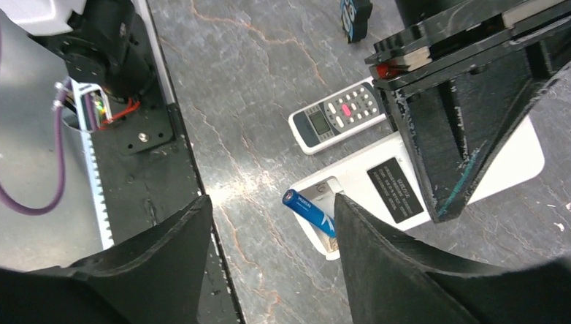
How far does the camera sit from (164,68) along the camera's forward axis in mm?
415

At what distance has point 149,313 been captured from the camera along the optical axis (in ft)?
0.23

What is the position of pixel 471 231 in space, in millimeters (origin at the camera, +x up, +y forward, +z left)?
(-75, 346, -201)

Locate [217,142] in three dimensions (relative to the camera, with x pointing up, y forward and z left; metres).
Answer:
(0.024, 0.385, 0.083)

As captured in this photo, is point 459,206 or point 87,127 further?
point 87,127

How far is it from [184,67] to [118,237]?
0.747ft

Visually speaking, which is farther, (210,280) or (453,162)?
(210,280)

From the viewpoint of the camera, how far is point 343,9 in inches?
15.43

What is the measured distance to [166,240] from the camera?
0.287ft

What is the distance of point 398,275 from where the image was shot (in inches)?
2.73

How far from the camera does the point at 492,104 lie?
0.15 metres

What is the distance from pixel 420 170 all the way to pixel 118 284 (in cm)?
14.6

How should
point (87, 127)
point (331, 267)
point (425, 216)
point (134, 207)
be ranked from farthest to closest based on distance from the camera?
point (87, 127), point (134, 207), point (331, 267), point (425, 216)

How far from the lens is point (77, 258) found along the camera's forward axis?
355 mm

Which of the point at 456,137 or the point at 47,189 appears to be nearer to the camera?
the point at 456,137

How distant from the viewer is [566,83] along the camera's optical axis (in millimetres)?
382

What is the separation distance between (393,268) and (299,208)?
4.20 inches

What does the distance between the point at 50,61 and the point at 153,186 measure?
0.809 ft

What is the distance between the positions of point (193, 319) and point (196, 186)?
273 millimetres

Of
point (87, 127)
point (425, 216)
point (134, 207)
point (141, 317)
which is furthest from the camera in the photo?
point (87, 127)

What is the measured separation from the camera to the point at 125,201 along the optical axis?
0.37m

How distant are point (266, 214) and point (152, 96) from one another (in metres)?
0.21

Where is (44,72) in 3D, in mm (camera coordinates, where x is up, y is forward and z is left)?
(123, 421, 333)
